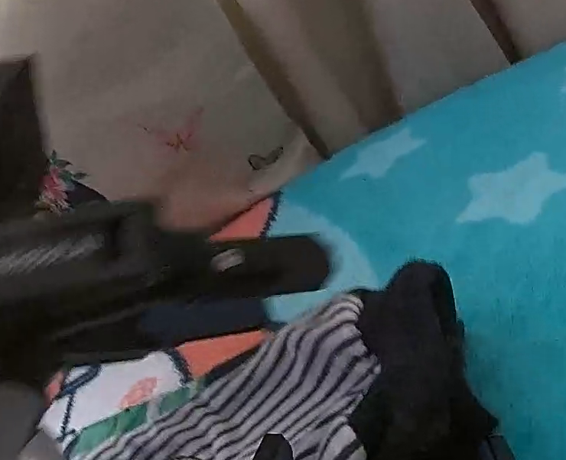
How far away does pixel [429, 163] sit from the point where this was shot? 26.4 centimetres.
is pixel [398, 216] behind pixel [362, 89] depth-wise No.
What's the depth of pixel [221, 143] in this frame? 34.9 centimetres.
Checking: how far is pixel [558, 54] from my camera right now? 28.3 centimetres.
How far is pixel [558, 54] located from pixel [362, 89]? 15.6 centimetres.
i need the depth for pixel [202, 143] 34.2 centimetres.
